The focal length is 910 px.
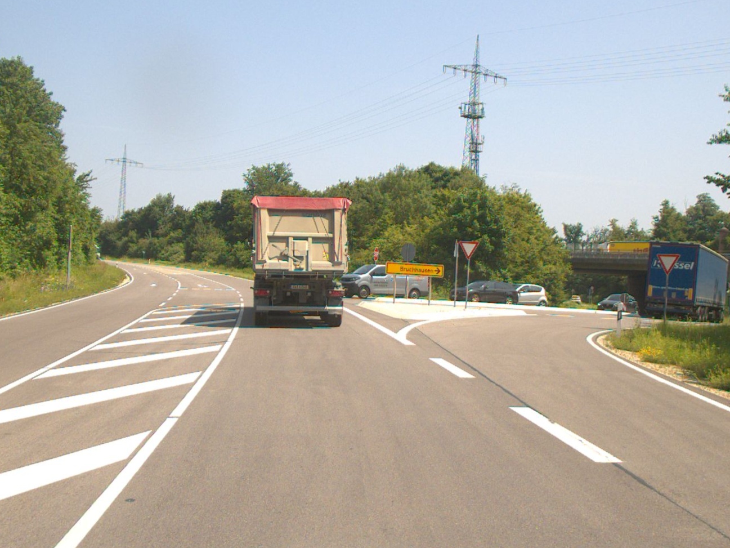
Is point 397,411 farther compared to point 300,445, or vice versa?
point 397,411

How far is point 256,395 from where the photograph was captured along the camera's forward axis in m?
11.0

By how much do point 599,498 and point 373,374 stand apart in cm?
752

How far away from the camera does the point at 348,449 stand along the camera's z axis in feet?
25.6

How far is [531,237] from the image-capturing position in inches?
2994

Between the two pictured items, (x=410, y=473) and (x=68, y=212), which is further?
(x=68, y=212)

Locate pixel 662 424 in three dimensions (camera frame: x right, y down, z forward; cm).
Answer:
(307, 148, 954)

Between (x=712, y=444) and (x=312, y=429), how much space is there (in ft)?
12.1

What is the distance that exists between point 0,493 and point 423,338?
15.8 metres

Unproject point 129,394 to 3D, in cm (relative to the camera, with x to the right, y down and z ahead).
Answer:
(-283, 138, 1084)

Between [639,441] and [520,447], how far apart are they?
1.21 m

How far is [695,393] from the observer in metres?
12.6

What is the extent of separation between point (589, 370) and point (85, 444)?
9.85 meters

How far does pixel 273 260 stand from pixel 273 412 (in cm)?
1387

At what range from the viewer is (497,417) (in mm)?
9749

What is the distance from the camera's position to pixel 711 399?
1186cm

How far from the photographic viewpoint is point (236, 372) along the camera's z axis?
1346 centimetres

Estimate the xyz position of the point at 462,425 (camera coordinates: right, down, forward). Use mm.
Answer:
(974, 1443, 9134)

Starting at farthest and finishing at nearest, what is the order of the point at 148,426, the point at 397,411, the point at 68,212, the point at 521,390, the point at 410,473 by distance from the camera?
the point at 68,212
the point at 521,390
the point at 397,411
the point at 148,426
the point at 410,473

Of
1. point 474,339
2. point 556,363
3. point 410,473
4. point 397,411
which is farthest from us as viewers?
point 474,339

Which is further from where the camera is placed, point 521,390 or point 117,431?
point 521,390

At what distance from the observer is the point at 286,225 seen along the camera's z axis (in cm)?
2394

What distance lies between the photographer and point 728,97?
32001mm
